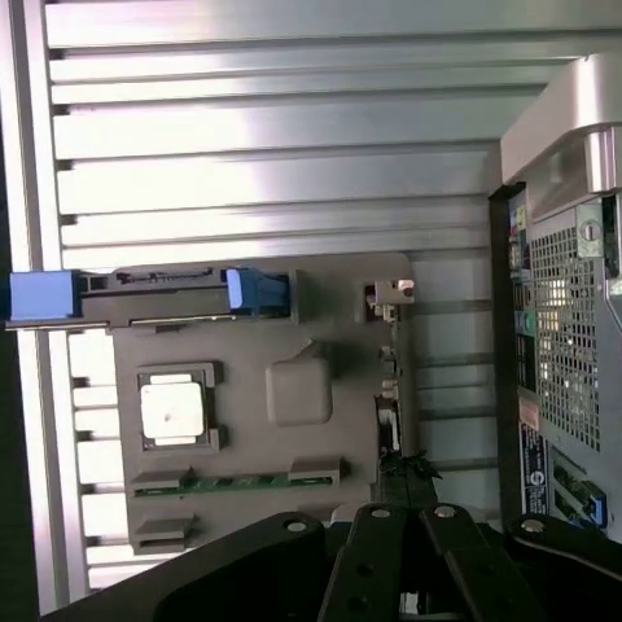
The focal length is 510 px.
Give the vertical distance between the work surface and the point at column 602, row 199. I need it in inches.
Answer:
The point at column 602, row 199 is 5.9 inches above the work surface.
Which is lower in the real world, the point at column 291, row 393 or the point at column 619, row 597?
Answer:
The one that's lower is the point at column 291, row 393.
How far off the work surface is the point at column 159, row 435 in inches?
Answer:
The point at column 159, row 435 is 0.9 inches above the work surface.
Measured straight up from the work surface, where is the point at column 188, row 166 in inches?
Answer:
Relative to the work surface, the height of the point at column 188, row 166 is 0.0 inches.
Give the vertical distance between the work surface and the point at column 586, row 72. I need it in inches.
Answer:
Relative to the work surface, the height of the point at column 586, row 72 is 6.5 inches.
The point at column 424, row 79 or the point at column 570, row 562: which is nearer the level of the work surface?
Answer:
The one that's lower is the point at column 424, row 79.
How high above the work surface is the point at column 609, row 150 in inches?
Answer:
The point at column 609, row 150 is 6.4 inches above the work surface.
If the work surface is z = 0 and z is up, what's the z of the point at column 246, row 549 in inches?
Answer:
The point at column 246, row 549 is 11.4 inches above the work surface.
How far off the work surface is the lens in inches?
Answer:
The lens's height over the work surface is 14.9 inches.
